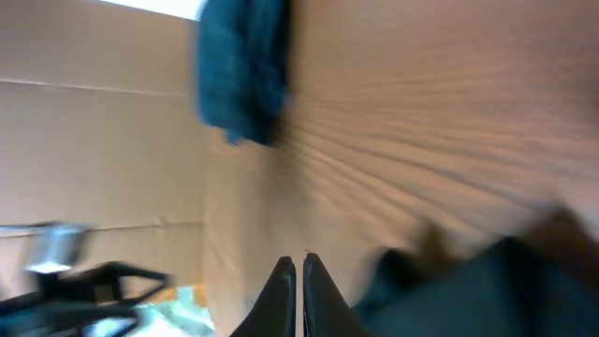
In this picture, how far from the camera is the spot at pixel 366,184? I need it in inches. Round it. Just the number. 9
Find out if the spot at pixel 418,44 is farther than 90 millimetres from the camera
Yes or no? Yes
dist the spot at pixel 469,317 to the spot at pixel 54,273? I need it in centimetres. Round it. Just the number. 37
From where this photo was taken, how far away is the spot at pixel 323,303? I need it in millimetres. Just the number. 63
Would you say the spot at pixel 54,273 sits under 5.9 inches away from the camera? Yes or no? No
